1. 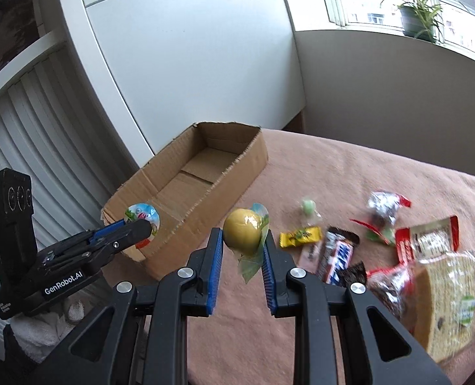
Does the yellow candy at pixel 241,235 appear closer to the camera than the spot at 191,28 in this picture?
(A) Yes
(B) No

(A) Yes

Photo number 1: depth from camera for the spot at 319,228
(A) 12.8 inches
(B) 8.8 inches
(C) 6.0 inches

(B) 8.8 inches

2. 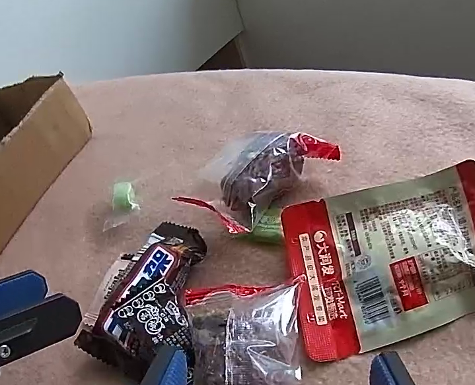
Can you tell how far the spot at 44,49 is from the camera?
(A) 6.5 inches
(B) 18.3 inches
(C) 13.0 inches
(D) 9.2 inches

(B) 18.3 inches

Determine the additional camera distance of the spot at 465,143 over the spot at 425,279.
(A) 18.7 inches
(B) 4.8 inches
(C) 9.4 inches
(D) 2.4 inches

(D) 2.4 inches

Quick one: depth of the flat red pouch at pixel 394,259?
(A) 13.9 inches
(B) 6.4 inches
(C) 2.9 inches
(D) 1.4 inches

(B) 6.4 inches

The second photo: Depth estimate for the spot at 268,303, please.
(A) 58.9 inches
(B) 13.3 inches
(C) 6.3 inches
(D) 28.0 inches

(C) 6.3 inches

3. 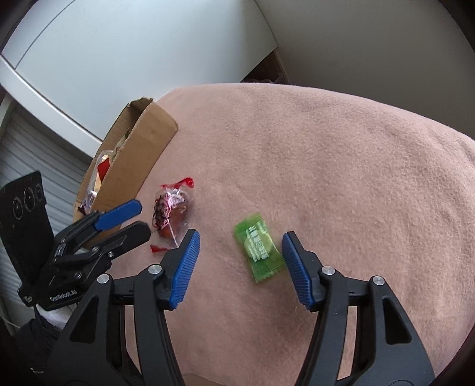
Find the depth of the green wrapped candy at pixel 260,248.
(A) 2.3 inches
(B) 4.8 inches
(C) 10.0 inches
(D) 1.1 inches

(B) 4.8 inches

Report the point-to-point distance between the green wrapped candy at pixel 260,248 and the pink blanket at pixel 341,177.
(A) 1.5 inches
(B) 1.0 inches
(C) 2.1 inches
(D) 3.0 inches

(D) 3.0 inches

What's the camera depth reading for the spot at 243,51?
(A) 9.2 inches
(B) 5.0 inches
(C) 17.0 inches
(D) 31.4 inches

(C) 17.0 inches

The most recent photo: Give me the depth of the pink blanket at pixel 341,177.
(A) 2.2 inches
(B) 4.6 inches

(B) 4.6 inches

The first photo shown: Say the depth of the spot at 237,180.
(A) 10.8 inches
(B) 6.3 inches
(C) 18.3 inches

(A) 10.8 inches

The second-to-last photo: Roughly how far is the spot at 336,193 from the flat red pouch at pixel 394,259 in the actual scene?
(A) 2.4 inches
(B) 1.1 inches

(A) 2.4 inches

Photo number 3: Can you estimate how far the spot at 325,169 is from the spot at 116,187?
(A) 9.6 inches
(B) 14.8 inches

(A) 9.6 inches

